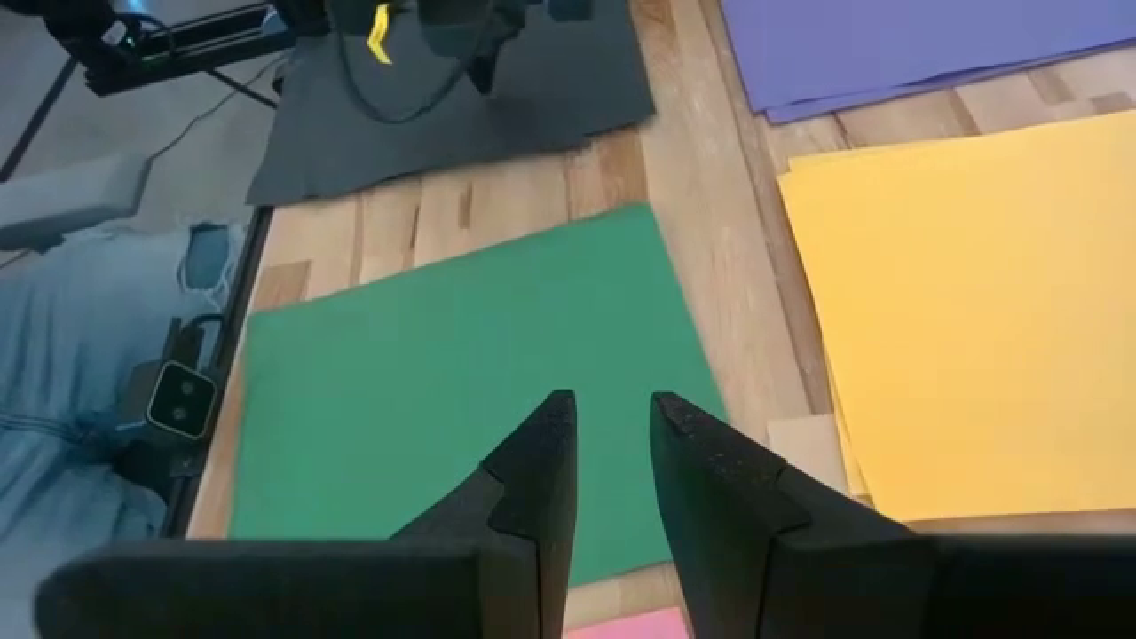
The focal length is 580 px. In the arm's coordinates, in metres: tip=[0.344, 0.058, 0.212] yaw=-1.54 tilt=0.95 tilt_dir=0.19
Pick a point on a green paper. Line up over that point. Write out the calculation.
Green paper: at (460, 371)
Spot straight below the gripper: (684, 592)
Gap right in the picture ≈ -0.129 m
Gap up in the picture ≈ 0.134 m
Picture right, in the arm's axes = (cos(yaw), sin(yaw)) = (cos(-1.54), sin(-1.54)) = (0.031, -1.000)
Picture up, in the arm's axes = (-sin(yaw), cos(yaw)) = (1.000, 0.031)
Move = gap right × picture right + gap up × picture up = -0.129 × (0.031, -1.000) + 0.134 × (1.000, 0.031) = (0.130, 0.133) m
New position = tip + move = (0.344, 0.058) + (0.130, 0.133) = (0.474, 0.191) m
Length of the move = √(0.130² + 0.133²) = 0.186 m
Lined up to begin with (within 0.02 m)? 0.186 ≥ 0.02, so no
